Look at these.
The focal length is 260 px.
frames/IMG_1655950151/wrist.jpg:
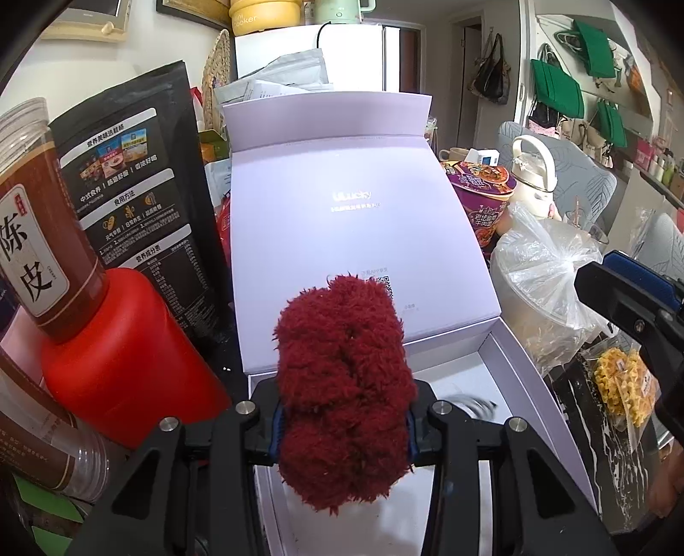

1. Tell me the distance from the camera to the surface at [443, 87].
~221.2 cm
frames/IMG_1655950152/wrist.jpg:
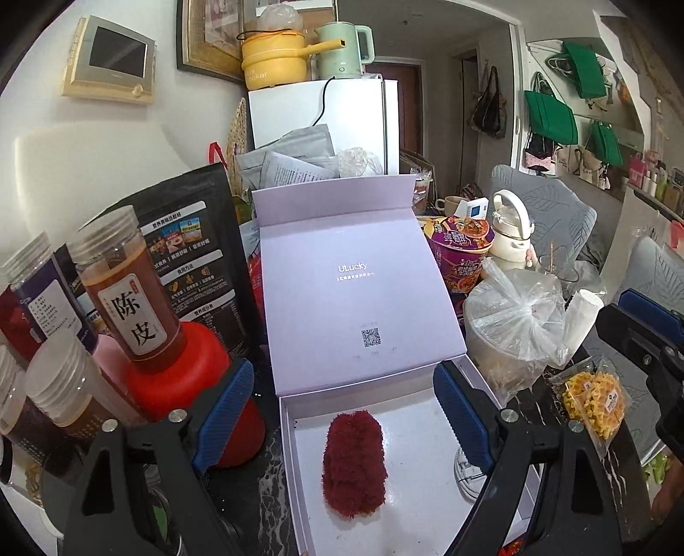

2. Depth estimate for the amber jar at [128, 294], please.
~12.9 cm
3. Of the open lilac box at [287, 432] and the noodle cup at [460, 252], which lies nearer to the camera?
the open lilac box
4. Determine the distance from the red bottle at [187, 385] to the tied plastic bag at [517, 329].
~33.3 cm
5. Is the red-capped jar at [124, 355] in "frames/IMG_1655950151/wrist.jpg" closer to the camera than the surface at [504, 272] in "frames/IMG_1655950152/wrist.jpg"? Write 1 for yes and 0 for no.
1
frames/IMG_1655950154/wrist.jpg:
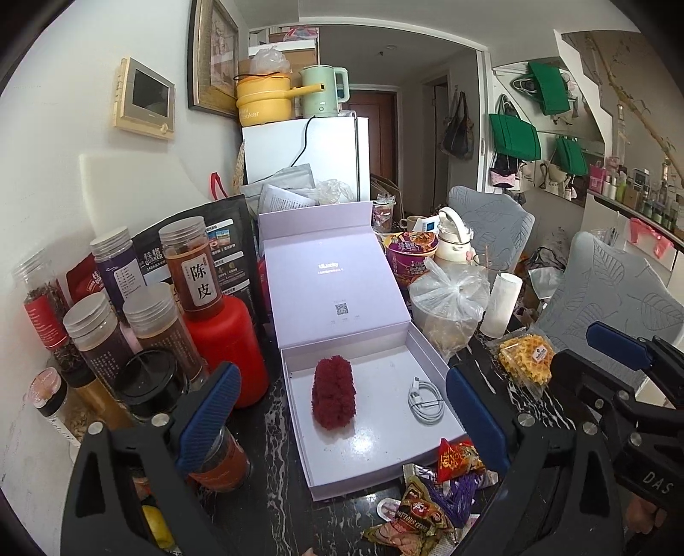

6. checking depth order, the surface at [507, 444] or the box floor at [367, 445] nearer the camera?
the surface at [507, 444]
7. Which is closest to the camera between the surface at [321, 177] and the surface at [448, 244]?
the surface at [448, 244]
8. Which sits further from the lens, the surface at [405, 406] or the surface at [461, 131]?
the surface at [461, 131]
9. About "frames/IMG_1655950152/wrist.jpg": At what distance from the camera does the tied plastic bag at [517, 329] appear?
~25.2 cm
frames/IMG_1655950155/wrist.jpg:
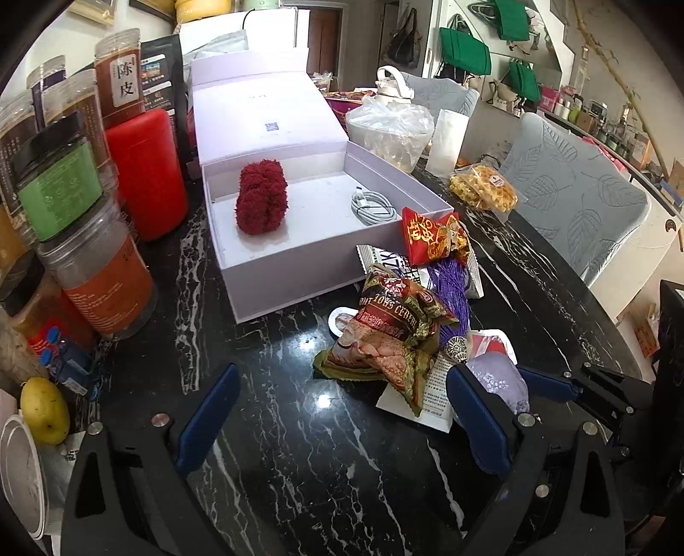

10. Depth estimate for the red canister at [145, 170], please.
~20.2 cm
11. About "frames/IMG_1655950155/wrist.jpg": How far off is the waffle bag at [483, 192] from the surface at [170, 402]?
~43.9 cm
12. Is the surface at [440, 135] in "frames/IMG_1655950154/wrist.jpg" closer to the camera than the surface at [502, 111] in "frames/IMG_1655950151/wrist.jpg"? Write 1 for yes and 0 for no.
0
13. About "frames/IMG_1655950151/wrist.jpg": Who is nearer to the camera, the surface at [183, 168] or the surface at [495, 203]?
the surface at [183, 168]
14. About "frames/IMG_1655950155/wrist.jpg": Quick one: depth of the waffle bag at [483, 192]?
~32.6 cm
